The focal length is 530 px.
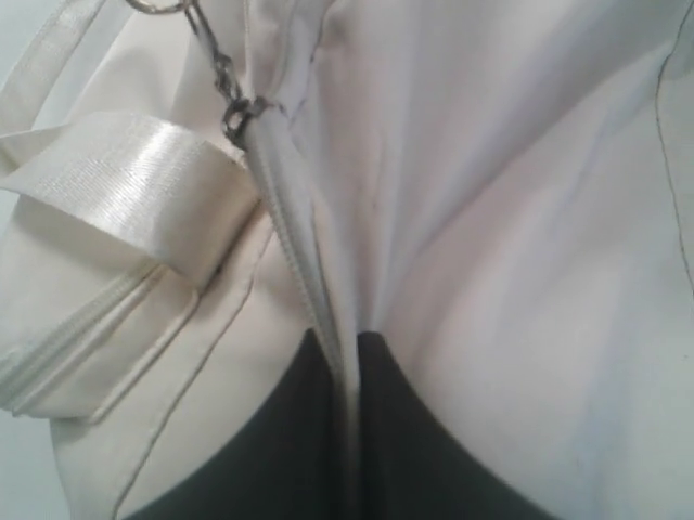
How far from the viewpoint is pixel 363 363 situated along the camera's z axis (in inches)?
4.01

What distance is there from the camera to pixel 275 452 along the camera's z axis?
0.07m

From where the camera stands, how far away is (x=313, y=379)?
0.10 meters

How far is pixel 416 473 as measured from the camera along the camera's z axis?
6.9 centimetres

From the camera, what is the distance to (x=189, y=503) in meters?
0.06

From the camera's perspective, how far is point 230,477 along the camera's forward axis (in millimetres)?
66

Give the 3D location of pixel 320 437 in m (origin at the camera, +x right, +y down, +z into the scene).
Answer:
(-0.004, 0.029, 0.079)

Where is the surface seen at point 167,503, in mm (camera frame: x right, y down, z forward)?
(-19, 29, 59)

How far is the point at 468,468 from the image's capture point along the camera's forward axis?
7.2 cm

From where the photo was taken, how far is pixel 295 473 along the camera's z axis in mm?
68

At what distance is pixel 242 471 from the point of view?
0.07 metres
